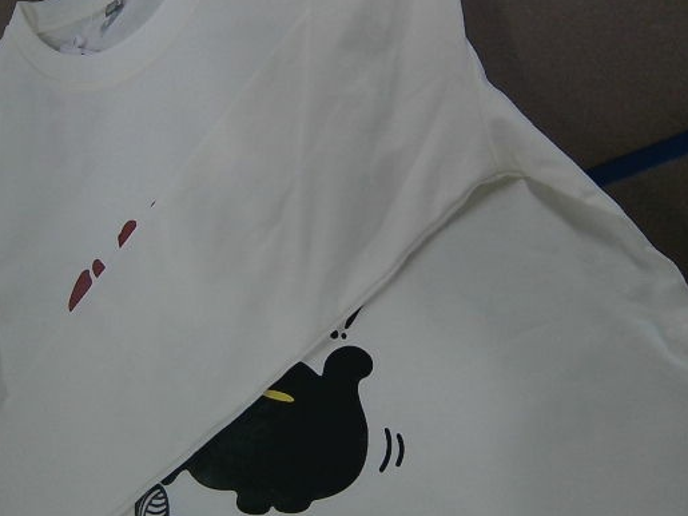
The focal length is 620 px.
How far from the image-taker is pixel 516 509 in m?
0.299

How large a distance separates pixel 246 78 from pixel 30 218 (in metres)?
0.206

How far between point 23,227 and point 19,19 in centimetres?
16.3

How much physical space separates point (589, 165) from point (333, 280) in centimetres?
14.2

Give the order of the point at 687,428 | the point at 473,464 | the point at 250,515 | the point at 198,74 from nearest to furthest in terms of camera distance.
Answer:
the point at 687,428 → the point at 473,464 → the point at 250,515 → the point at 198,74

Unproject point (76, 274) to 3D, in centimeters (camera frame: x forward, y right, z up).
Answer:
(42.8, -18.8, -1.2)

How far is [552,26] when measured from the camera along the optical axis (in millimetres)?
302

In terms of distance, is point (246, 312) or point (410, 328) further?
point (246, 312)

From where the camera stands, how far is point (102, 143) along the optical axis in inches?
16.62

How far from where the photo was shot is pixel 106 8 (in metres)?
0.426

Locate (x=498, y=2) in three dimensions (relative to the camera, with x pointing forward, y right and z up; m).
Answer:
(0.313, 0.079, 0.130)

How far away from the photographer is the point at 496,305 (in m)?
0.305

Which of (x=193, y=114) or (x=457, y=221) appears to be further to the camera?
(x=193, y=114)

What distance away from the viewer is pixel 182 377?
15.08 inches

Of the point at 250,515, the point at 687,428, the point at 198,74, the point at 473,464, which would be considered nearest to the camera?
the point at 687,428

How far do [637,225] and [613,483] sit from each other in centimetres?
11.5

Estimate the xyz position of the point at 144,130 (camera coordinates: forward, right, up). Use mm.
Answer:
(406, -133, 86)

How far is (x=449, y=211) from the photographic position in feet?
1.034

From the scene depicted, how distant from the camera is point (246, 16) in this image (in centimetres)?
37.6

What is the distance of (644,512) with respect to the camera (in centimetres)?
27.7

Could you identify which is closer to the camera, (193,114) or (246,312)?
(246,312)

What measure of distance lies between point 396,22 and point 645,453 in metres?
0.244

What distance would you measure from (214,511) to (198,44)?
0.950 feet
